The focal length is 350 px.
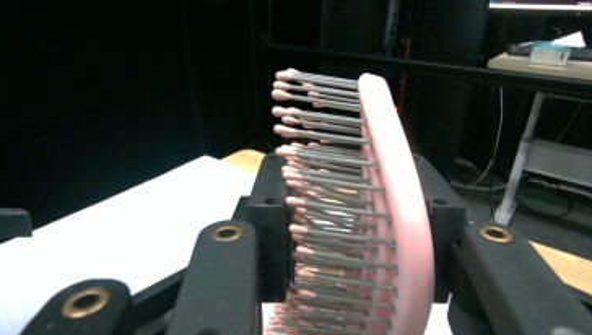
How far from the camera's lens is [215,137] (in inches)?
60.58

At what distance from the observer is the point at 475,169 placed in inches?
68.91

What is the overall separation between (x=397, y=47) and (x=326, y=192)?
202.0 cm

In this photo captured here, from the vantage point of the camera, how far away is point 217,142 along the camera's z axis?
61.30 inches

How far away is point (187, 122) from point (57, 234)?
1.005 m

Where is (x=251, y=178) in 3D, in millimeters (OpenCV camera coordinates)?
(-70, 17, 565)

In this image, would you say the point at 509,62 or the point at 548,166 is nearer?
the point at 509,62

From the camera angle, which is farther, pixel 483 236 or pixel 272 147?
pixel 272 147

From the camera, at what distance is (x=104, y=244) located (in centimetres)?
42.8

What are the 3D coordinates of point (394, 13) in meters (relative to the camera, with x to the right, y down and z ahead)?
(0.524, -0.816, 1.849)

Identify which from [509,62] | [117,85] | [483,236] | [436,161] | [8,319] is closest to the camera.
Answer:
[483,236]

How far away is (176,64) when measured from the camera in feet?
4.287

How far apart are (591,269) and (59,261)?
609 mm

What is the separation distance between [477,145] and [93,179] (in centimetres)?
156.1

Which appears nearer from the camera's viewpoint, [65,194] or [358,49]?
[65,194]

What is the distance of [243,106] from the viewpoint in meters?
1.606

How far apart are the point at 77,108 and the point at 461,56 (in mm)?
1435

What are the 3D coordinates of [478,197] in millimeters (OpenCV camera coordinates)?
(876, 144, 1642)

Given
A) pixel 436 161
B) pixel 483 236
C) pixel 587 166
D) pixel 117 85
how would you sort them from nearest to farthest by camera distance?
pixel 483 236
pixel 117 85
pixel 587 166
pixel 436 161

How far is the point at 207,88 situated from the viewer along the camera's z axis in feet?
4.732

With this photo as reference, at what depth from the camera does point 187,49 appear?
4.359 ft

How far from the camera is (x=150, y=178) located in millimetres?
1347

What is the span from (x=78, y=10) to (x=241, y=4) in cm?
58.4
